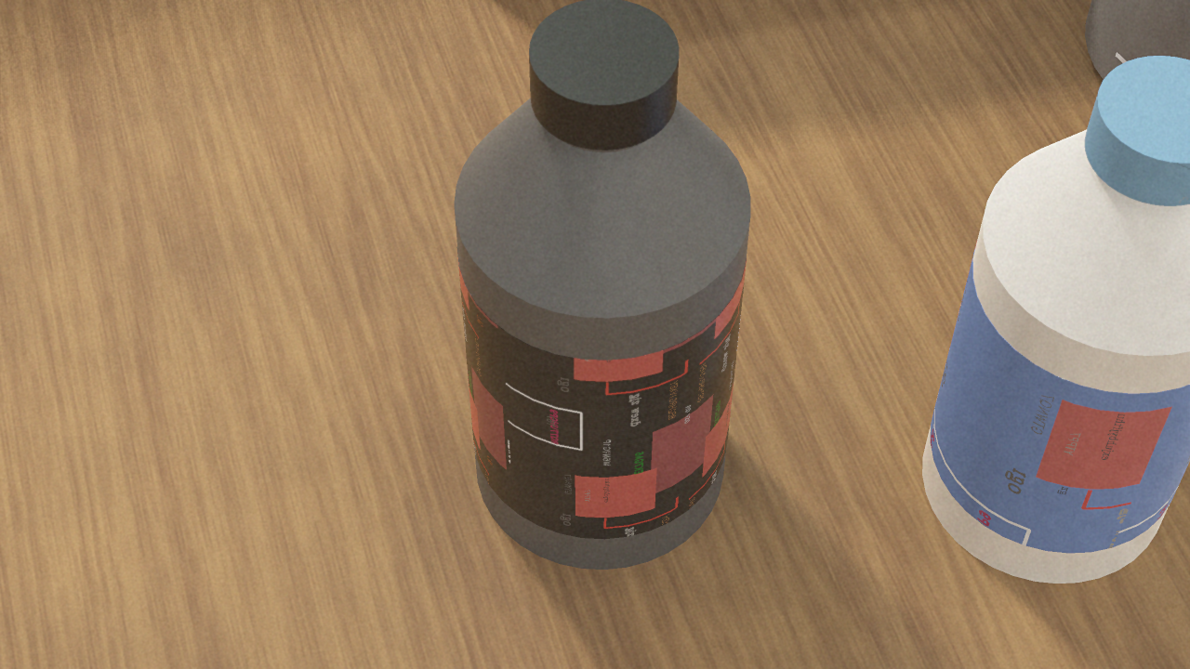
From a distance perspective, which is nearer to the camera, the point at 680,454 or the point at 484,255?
the point at 484,255

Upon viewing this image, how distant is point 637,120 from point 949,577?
6.53 inches

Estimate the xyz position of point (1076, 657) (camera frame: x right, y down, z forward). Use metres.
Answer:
(0.117, 0.079, 0.468)

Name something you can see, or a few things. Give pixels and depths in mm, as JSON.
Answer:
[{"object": "bottle", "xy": [1075, 345], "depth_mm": 407}]

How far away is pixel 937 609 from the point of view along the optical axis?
476mm

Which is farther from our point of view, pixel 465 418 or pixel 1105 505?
pixel 465 418

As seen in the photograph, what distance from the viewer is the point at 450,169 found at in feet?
1.848

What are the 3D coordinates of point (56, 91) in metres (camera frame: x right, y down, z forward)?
(-0.163, -0.074, 0.582)

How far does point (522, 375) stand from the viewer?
1.393ft

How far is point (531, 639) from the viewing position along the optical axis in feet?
1.544

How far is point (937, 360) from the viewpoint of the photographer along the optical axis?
522 mm

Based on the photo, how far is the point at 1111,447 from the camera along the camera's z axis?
43.1cm

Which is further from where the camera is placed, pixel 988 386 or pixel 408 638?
pixel 408 638

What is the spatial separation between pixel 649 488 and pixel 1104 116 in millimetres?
139

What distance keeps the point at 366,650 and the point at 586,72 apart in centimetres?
16.6

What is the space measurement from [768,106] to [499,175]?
0.193 m

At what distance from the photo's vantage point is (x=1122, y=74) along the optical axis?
1.295 ft

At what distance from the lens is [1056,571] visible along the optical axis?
0.476 meters
